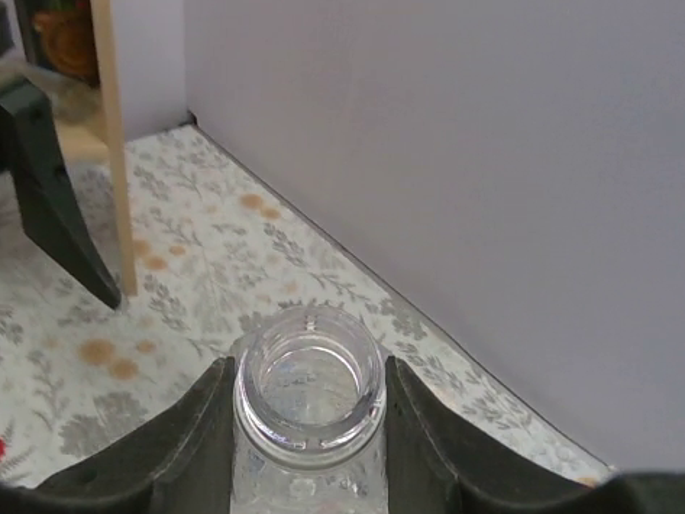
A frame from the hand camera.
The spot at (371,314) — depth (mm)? 757 millimeters
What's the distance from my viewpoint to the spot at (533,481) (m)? 0.071 meters
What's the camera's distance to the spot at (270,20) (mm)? 821 millimeters
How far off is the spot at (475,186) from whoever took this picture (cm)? 66.4 centimeters
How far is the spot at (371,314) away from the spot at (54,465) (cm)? 41.3 centimeters
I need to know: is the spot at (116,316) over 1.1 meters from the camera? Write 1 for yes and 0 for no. 0
